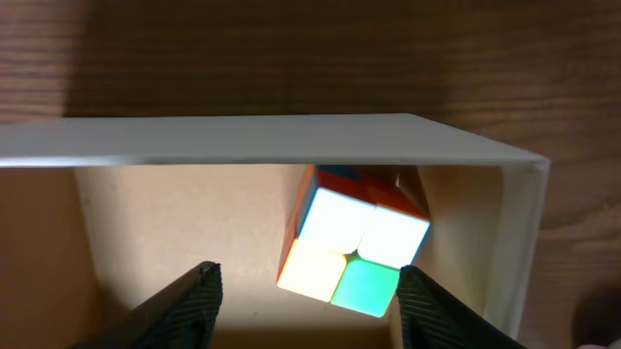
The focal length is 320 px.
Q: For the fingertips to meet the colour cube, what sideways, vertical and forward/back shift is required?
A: Right by 0.8 inches; up by 0.0 inches; forward by 1.3 inches
